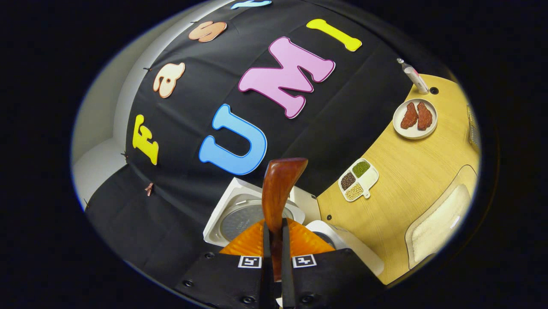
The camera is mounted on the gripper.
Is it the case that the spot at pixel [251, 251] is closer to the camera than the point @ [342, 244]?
Yes
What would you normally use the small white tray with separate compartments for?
It is normally used to keep small portions of different ingredients or seasonings apart.
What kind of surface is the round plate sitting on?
It is sitting on a light wood-coloured tabletop.
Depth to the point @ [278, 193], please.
10.1 centimetres
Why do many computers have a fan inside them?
A fan moves air past the hot parts so that they don't overheat.
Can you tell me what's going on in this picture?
A fisheye view shows a gripper holding a reddish-brown object near a table with a plate of reddish-brown food and a divided tray, with big colourful letters on a black cloth behind.
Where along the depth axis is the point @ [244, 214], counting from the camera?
29.5 centimetres
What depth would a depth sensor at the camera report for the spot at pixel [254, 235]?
9.8 centimetres
